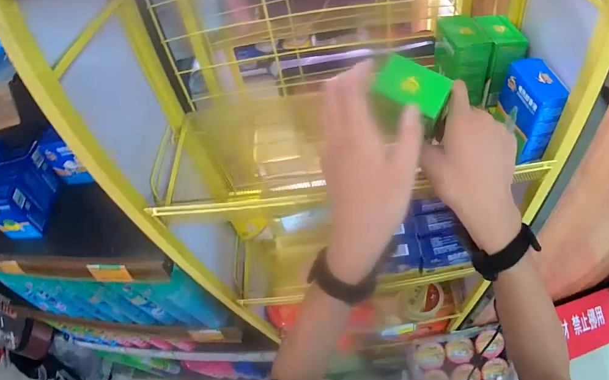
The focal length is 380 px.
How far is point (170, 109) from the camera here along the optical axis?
48.6 cm

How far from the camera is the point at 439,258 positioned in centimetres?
59.7

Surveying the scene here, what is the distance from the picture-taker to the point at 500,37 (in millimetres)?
362

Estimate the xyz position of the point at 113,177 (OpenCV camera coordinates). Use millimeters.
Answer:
(-203, -6, 361)

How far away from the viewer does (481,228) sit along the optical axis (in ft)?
1.021

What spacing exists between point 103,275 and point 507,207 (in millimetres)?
602

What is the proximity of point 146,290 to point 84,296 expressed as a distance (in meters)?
0.212

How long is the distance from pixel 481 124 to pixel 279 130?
0.659 meters

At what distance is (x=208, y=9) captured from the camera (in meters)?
0.568

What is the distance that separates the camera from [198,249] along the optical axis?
0.562 metres

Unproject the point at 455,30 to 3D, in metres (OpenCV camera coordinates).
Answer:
(0.175, -0.186, 0.385)

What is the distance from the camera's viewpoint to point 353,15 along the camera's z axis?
0.553 metres

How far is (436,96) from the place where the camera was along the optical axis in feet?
1.063

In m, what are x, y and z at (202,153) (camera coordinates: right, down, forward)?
(-0.163, -0.054, 0.582)

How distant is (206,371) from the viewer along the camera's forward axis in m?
1.274
